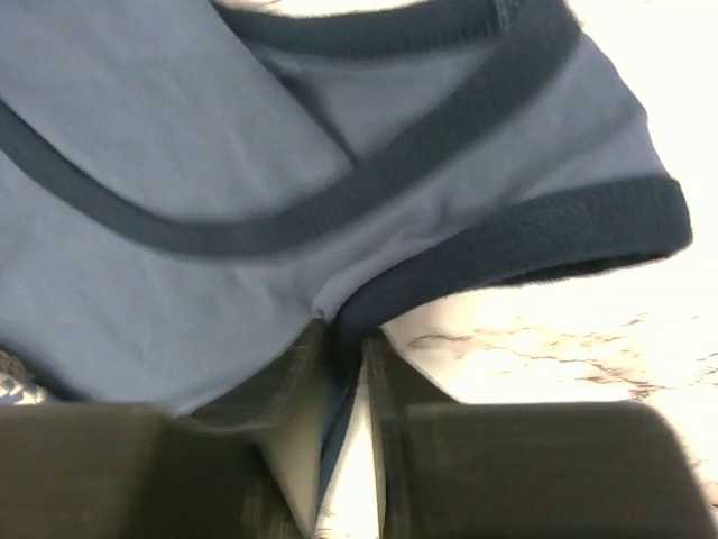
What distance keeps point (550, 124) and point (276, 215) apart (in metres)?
0.09

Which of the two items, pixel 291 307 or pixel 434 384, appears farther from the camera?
pixel 291 307

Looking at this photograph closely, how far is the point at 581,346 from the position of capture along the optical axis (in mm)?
135

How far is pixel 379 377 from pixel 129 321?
140 mm

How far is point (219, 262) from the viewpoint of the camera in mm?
165

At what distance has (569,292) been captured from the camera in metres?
0.13

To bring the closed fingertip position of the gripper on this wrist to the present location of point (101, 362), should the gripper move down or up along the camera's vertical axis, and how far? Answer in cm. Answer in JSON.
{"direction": "down", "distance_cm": 2.1}

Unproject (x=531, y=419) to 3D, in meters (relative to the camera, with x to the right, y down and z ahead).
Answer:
(0.013, 0.011, 0.033)

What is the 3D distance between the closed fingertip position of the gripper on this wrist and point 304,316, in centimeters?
2.1

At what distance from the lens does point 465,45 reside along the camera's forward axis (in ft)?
0.38

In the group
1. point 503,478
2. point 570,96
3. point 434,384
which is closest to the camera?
point 503,478

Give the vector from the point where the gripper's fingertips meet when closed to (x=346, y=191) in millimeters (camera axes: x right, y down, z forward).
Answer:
(1, -45, -9)

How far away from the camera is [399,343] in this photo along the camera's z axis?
15.1cm

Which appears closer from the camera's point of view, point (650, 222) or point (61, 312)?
point (650, 222)

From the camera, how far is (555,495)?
0.03 meters

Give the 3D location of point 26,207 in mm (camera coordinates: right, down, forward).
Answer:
(-138, -27, 179)

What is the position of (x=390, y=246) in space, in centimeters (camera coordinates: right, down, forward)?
(0.9, -0.8, 14.3)

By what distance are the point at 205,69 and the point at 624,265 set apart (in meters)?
0.14

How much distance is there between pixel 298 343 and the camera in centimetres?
11.9

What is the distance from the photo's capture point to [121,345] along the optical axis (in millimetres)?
193

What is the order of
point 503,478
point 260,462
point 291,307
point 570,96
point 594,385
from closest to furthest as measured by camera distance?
point 503,478 < point 260,462 < point 570,96 < point 594,385 < point 291,307

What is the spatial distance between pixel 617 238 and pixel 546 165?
0.03 m

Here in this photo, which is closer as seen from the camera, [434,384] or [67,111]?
[434,384]

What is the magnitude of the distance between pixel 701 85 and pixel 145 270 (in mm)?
189

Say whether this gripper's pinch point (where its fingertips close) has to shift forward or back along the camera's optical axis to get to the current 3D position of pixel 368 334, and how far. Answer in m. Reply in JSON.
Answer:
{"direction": "back", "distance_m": 0.021}

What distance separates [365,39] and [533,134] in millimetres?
53

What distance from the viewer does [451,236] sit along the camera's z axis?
0.447 feet
